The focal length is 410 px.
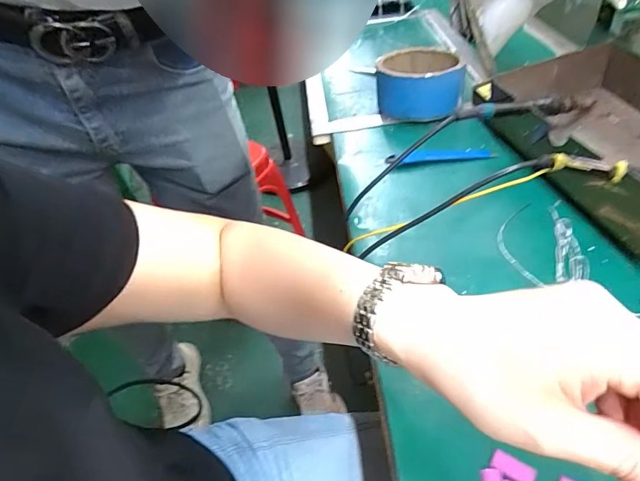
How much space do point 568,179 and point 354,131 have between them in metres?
0.282

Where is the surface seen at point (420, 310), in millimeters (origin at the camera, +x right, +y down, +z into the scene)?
(50, 34, 196)

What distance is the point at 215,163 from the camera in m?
0.609

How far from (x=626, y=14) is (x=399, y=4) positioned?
45.8 centimetres

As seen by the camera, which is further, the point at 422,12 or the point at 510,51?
the point at 422,12

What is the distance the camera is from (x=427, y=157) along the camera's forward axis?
49.1 cm

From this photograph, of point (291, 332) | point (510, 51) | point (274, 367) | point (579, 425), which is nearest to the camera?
point (579, 425)

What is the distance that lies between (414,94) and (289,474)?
481mm

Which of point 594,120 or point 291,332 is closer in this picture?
point 291,332

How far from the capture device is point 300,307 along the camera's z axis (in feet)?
0.864

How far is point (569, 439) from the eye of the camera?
144mm

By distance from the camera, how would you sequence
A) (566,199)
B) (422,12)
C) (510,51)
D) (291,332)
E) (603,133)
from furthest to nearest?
(422,12) > (510,51) > (603,133) > (566,199) > (291,332)

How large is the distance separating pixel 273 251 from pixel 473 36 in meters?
0.636

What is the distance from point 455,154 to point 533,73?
141 mm

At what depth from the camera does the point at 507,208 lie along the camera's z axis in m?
0.410

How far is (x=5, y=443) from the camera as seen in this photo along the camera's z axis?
168 mm

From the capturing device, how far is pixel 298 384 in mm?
1003

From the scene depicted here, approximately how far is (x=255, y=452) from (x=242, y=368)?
773mm

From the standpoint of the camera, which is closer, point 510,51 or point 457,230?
point 457,230

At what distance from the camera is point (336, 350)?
1166 mm

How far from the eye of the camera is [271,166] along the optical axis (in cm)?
120.4

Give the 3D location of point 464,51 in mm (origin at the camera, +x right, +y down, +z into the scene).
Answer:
(259, -336, 725)

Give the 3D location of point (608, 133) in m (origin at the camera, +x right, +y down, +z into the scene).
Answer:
(0.345, -0.127, 0.463)
